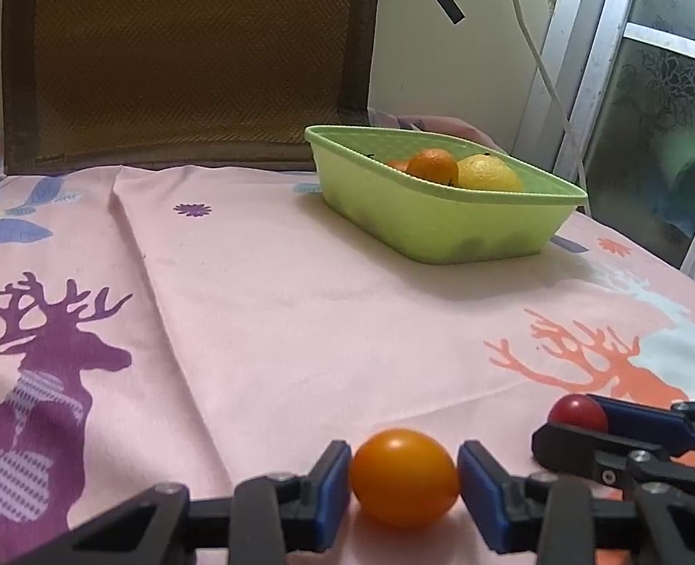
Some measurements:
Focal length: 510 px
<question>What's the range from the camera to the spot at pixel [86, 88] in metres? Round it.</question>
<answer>0.41</answer>
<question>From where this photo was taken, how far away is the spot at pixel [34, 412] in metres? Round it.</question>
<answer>0.15</answer>
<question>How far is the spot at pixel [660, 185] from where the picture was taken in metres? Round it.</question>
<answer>0.54</answer>
